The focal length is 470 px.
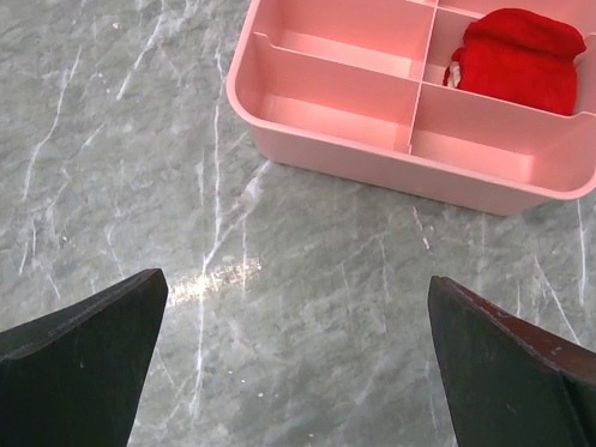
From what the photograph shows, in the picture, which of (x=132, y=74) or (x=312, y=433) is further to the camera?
(x=132, y=74)

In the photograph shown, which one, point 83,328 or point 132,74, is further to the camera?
point 132,74

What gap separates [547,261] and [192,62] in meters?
0.319

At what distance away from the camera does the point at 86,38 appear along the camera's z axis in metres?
0.386

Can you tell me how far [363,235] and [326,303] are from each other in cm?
5.8

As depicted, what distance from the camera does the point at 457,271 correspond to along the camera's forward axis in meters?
0.346

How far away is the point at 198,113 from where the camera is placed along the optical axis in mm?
372

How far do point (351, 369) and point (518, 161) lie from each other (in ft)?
0.673

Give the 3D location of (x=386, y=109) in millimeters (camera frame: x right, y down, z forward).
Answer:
(66, -85, 348)

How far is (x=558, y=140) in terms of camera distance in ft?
1.056

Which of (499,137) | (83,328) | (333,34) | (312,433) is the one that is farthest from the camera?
(333,34)

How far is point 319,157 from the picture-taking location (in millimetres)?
320

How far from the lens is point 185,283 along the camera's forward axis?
34.2 cm

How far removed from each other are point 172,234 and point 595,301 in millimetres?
321

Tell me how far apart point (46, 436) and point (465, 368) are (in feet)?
0.293

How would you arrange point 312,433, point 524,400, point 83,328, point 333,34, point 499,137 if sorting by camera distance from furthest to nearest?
point 333,34, point 499,137, point 312,433, point 83,328, point 524,400

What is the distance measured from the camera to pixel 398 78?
1.004 ft

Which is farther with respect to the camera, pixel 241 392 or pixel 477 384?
pixel 241 392

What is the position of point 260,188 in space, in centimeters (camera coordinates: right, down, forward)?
(-2.8, -2.6, 35.9)

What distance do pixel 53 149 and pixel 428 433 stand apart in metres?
0.347

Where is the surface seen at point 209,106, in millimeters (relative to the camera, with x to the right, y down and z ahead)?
(-70, -93, 374)

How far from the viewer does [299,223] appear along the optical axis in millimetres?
353

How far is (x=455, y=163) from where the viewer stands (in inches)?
14.19
